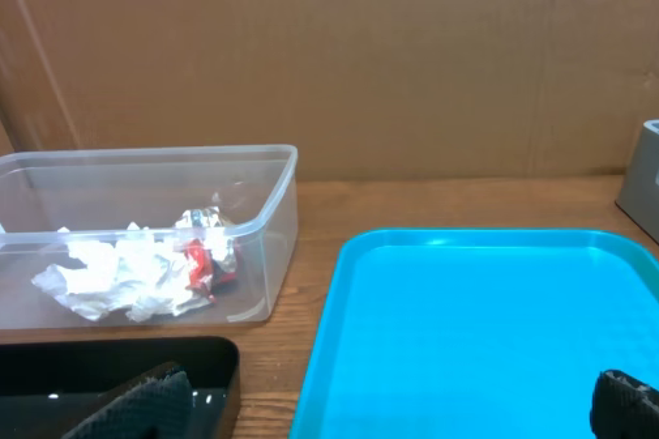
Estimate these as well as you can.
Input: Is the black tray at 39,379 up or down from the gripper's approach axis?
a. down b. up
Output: a. down
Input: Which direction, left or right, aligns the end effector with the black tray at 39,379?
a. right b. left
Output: b. left
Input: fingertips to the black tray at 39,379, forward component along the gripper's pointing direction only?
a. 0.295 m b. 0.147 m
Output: b. 0.147 m
